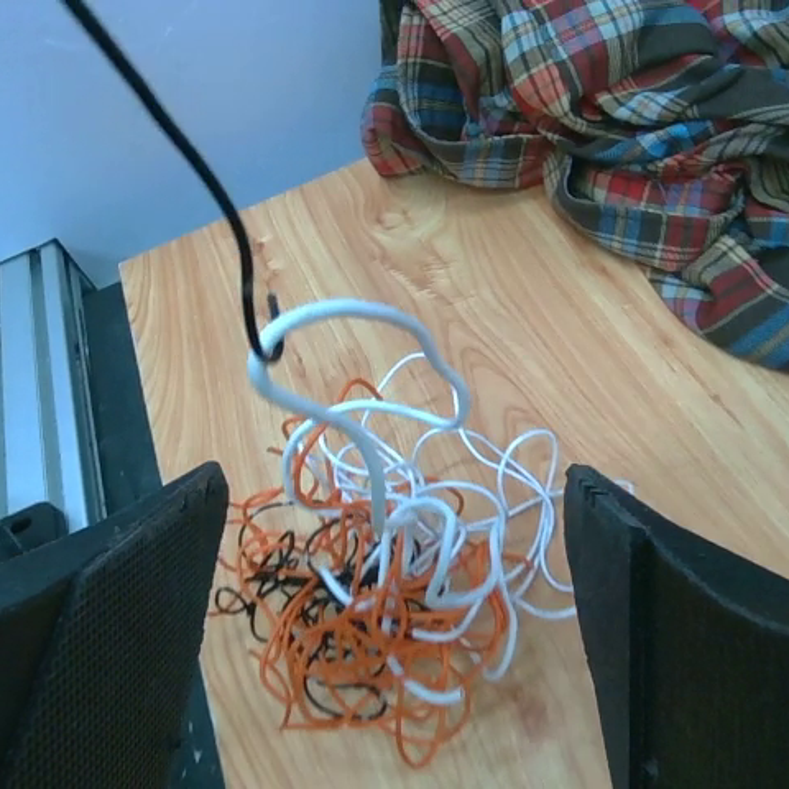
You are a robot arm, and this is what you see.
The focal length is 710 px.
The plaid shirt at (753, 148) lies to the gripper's right.
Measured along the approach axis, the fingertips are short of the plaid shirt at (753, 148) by 20.5 centimeters.
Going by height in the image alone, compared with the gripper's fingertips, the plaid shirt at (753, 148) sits higher.
